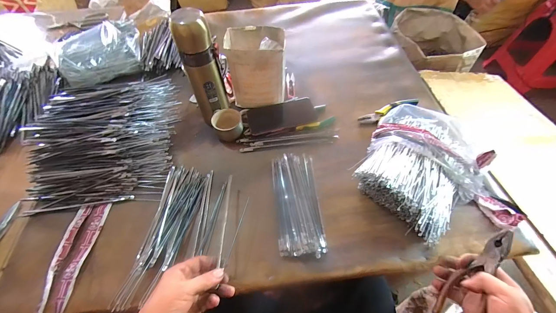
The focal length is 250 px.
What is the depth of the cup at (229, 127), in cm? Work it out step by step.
Endpoints: (228, 108), (228, 142)
Physical span ≈ 7.5 cm
Span in the image = 142 - 108 = 34 px
Depth = focal length * physical span / span in the image = 250 * 7.5 / 34 = 55.1 cm
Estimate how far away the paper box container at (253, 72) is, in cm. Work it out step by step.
Endpoints: (253, 26), (253, 107)
Physical span ≈ 18.7 cm
Span in the image = 107 - 26 = 81 px
Depth = focal length * physical span / span in the image = 250 * 18.7 / 81 = 57.7 cm
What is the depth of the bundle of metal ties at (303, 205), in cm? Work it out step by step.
Endpoints: (291, 153), (301, 257)
Physical span ≈ 19.1 cm
Span in the image = sqrt((301 - 291)^2 + (257 - 153)^2) = 104 px
Depth = focal length * physical span / span in the image = 250 * 19.1 / 104 = 45.9 cm
